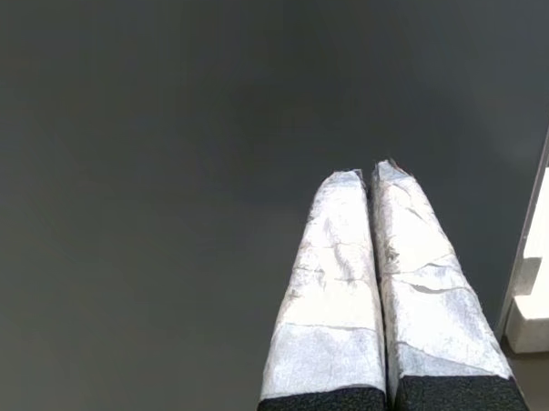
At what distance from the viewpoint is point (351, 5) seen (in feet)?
0.655

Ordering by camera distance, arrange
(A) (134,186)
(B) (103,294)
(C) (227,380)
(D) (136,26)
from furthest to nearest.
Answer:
(C) (227,380), (B) (103,294), (A) (134,186), (D) (136,26)

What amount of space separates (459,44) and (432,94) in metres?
0.021

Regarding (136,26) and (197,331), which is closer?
(136,26)

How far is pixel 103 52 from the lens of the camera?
20.8 centimetres

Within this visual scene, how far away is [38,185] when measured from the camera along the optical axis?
9.29 inches

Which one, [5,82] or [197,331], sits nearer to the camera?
[5,82]

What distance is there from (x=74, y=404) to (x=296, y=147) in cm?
21.7

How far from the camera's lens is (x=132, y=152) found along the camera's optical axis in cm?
23.1

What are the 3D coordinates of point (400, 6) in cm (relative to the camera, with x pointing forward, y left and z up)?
(20.1, -4.3, 6.8)

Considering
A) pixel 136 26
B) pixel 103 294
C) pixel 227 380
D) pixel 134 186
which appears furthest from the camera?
pixel 227 380

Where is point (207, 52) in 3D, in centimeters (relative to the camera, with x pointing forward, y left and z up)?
(20.9, 2.3, 5.3)

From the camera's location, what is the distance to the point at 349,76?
8.52 inches

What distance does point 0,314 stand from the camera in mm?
288

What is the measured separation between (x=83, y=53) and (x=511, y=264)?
8.48 inches

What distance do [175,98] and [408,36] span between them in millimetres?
87

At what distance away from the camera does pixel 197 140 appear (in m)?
0.231

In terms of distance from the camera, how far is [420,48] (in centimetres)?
21.1

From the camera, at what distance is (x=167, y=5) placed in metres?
0.198

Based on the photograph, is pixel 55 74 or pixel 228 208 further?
pixel 228 208

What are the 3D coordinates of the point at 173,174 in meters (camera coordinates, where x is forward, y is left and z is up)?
(0.240, 0.040, 0.012)

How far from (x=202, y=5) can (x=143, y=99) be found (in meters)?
0.042

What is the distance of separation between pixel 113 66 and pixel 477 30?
0.129 metres
